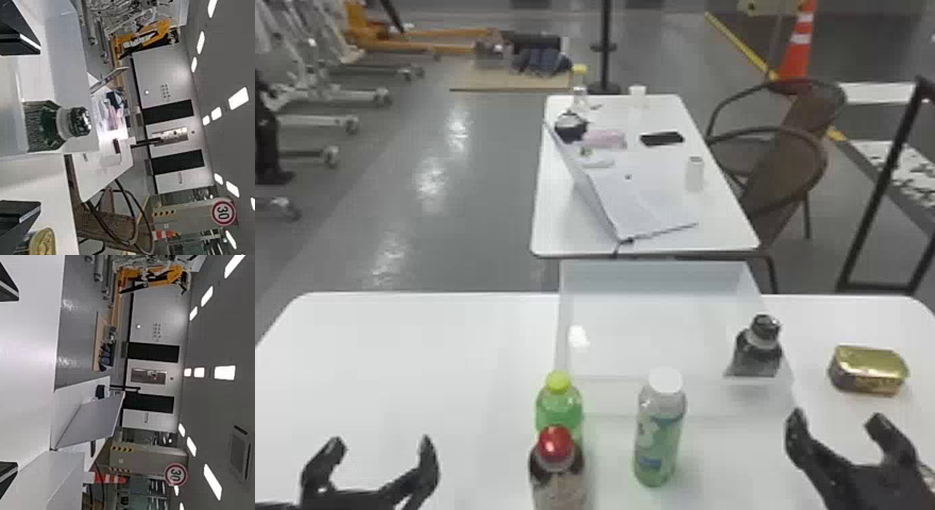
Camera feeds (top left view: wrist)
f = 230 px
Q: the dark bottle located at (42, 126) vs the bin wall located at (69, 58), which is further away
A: The bin wall.
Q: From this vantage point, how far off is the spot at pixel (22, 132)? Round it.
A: 26 cm.
